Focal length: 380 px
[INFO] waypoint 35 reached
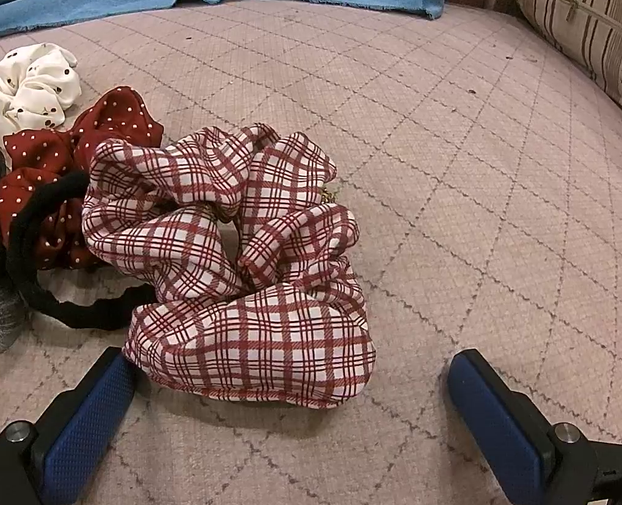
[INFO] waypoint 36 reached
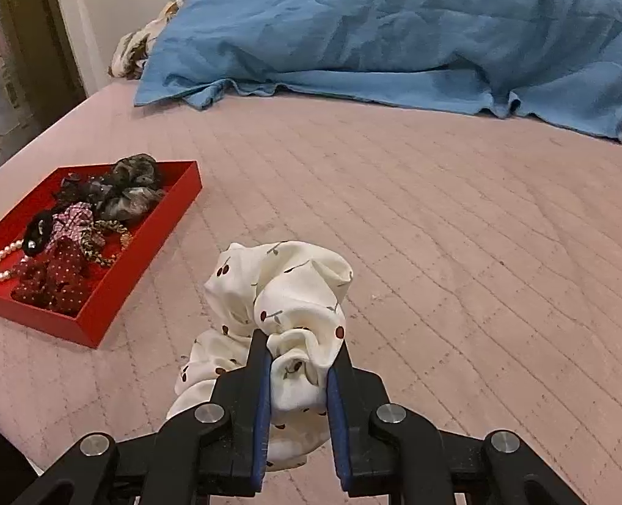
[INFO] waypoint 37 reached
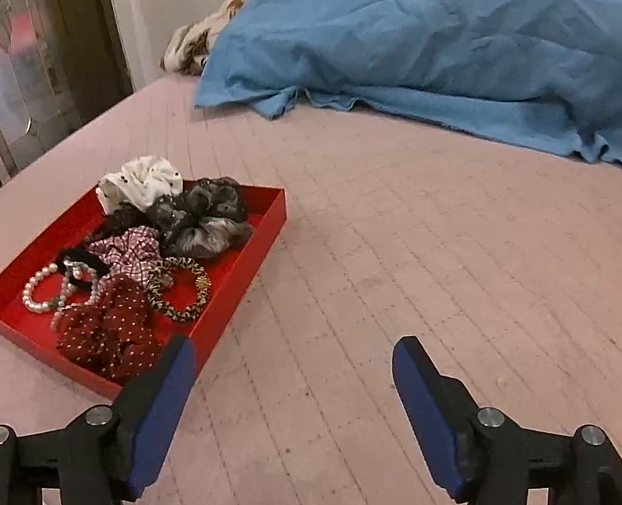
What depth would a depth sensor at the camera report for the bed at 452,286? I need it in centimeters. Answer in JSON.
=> {"result_cm": 29.6}
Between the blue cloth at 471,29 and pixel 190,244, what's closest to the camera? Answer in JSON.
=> {"result": "pixel 190,244"}
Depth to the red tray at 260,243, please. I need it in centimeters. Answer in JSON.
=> {"result_cm": 32.0}
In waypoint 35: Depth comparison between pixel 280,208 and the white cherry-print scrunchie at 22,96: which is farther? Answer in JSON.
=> {"result": "white cherry-print scrunchie at 22,96"}
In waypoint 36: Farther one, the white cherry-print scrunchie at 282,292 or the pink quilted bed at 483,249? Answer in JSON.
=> {"result": "pink quilted bed"}
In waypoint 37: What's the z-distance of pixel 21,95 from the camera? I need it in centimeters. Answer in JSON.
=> {"result_cm": 77.2}
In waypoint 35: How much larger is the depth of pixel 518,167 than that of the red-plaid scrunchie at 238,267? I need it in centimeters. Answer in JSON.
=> {"result_cm": 8.6}
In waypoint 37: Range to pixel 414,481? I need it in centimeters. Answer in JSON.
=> {"result_cm": 18.0}
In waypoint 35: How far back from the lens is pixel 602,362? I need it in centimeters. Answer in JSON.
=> {"result_cm": 11.2}
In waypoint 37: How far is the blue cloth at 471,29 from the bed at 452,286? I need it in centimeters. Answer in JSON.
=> {"result_cm": 42.8}
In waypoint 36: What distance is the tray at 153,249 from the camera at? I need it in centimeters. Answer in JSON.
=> {"result_cm": 33.2}
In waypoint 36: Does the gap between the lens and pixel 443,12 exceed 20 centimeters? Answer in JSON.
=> {"result": true}
